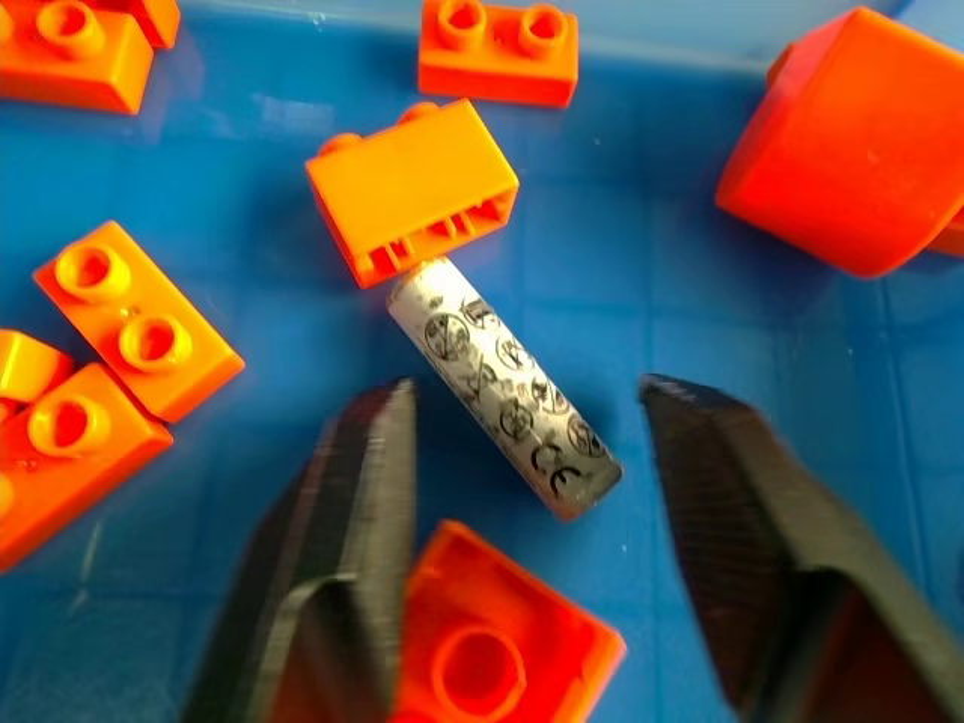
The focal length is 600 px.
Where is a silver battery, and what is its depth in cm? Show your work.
Pixel: (443, 315)
Endpoints: (410, 272), (596, 501)
Size in the image = sqrt((596 - 410)^2 + (501 - 272)^2) = 295 px
Physical size ≈ 5.1 cm
Distance = focal length * physical size / size in the image = 600 * 5.1 / 295 = 10.4 cm
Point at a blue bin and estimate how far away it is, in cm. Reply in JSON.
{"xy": [618, 271], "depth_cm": 12.4}
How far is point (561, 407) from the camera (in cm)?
10.3
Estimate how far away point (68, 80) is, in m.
0.112
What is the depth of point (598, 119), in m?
0.132
